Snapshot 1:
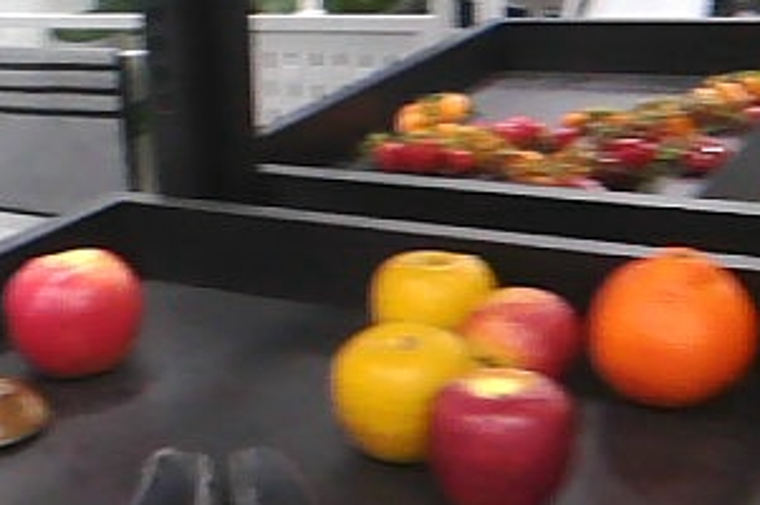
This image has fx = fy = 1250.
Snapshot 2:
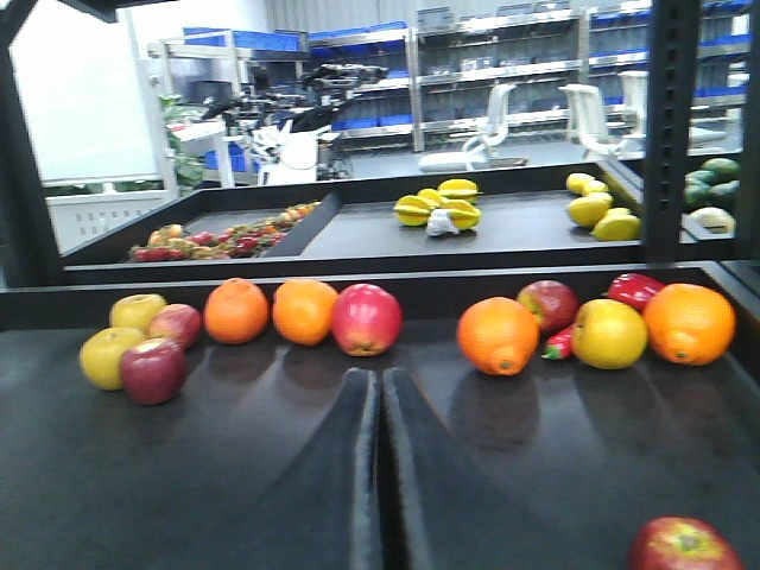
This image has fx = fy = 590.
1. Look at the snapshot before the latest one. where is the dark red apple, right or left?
right
